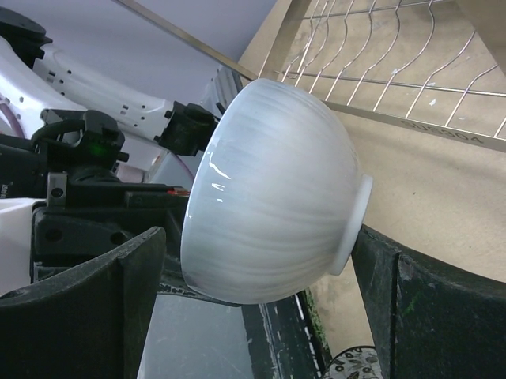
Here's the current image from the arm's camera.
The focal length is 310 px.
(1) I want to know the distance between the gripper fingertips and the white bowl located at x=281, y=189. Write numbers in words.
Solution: four centimetres
